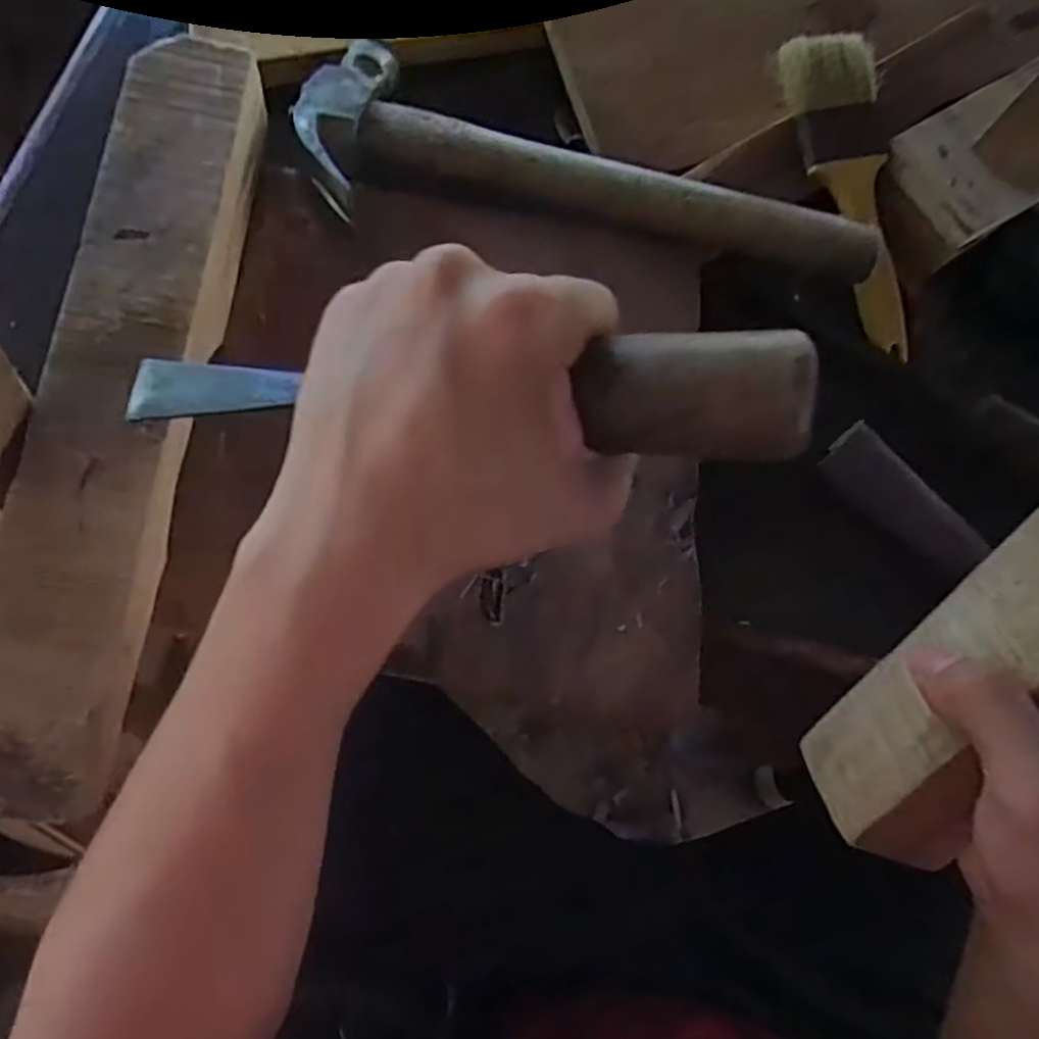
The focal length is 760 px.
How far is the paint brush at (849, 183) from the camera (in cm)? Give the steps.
Edges: (848, 32), (888, 355)
True size parallel to the image plane ~ 16.7 cm
Size in the image = sqrt((888 - 848)**2 + (355 - 32)**2) = 325 px
Distance = focal length * true size / size in the image = 760 * 16.7 / 325 = 39.1 cm
